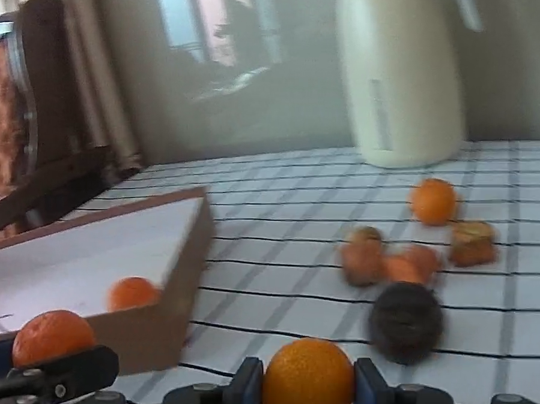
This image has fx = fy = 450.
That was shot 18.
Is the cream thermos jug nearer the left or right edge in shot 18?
right
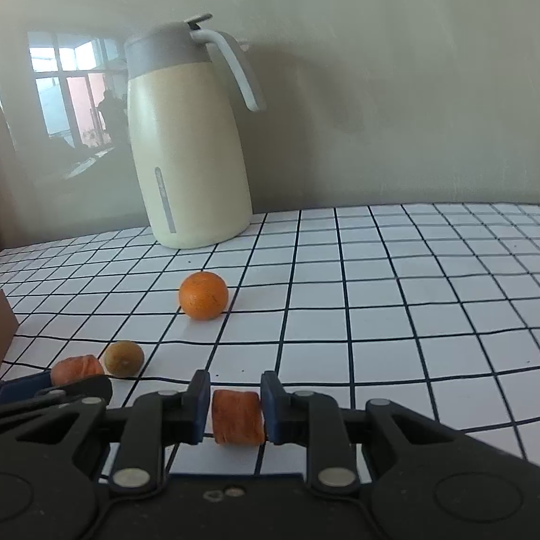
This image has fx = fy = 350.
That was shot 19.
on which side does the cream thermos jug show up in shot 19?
left
